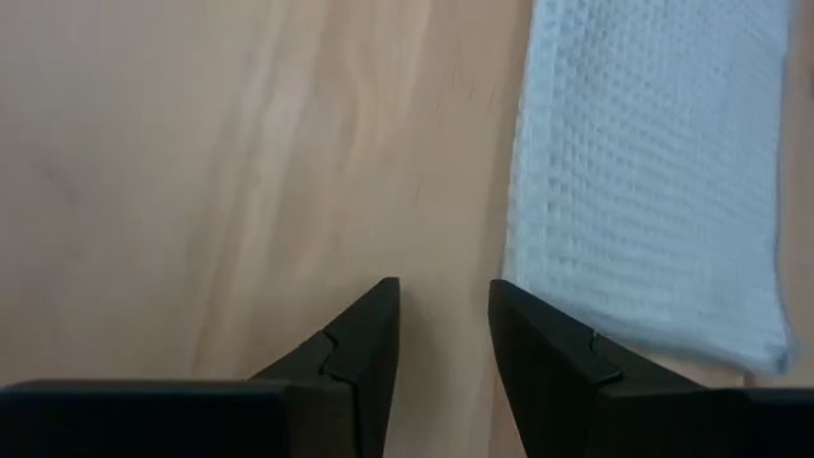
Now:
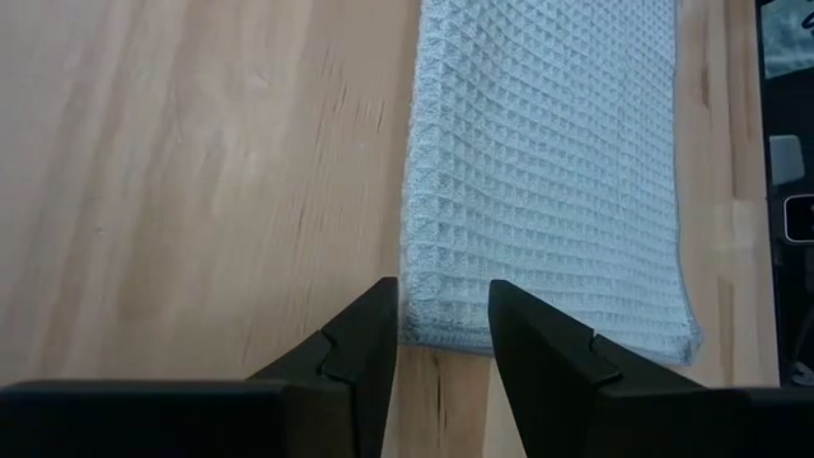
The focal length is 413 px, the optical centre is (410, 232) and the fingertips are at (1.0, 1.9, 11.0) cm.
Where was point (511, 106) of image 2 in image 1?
[615, 92]
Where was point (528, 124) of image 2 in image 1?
[630, 111]
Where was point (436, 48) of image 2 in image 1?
[551, 31]
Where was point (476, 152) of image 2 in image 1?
[581, 135]
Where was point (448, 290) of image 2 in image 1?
[555, 269]
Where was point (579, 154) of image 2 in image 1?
[679, 144]
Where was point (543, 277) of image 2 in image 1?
[636, 268]
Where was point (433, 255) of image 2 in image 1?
[542, 232]
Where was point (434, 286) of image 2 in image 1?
[543, 263]
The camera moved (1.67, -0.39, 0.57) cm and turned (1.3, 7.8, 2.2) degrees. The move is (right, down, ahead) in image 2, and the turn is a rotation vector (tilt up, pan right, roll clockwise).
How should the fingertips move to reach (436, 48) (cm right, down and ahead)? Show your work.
In image 1: (551, 31)
Lens distortion: small
Corrected for the turn = (551, 31) rotated by (-1.3, -7.8, -2.2) degrees = (482, 45)
Shift in x = 482 - 436 = 46 px
Pixels from centre = 482 - 410 = 72 px
Depth = (focal length * move right - pixels from centre * move ahead) / shift = (413 * 1.67 - 72 * 0.57) / 46 = (689.71 - 41.04) / 46 = 648.67 / 46 = 14.1 cm
Right of the camera = (x - centre x) * depth / focal length = (436 - 410) * 14.1 / 413 = 0.9 cm
Down from the camera = (y - centre y) * depth / focal length = (48 - 232) * 14.1 / 413 = -6.3 cm
From the fingertips = (right, down, depth) - fingertips = (0.9, -6.3, 14.1) - (1.0, 1.9, 11.0) = (-0.1, -8.2, 3.1) cm
Would closing now pinch that exact spot? no
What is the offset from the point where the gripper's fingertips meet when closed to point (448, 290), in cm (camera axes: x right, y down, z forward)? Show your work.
In image 1: (555, 269)
Lens distortion: small
Corrected for the turn = (555, 269) rotated by (-1.3, -7.8, -2.2) degrees = (496, 273)
Shift in x = 496 - 448 = 48 px
Pixels from centre = 496 - 410 = 86 px
Depth = (focal length * move right - pixels from centre * move ahead) / shift = (413 * 1.67 - 86 * 0.57) / 48 = (689.71 - 49.02) / 48 = 640.69 / 48 = 13.3 cm
Right of the camera = (x - centre x) * depth / focal length = (448 - 410) * 13.3 / 413 = 1.2 cm
Down from the camera = (y - centre y) * depth / focal length = (290 - 232) * 13.3 / 413 = 1.9 cm
From the fingertips = (right, down, depth) - fingertips = (1.2, 1.9, 13.3) - (1.0, 1.9, 11.0) = (0.2, 0.0, 2.3) cm
Would closing now pinch that exact spot? no
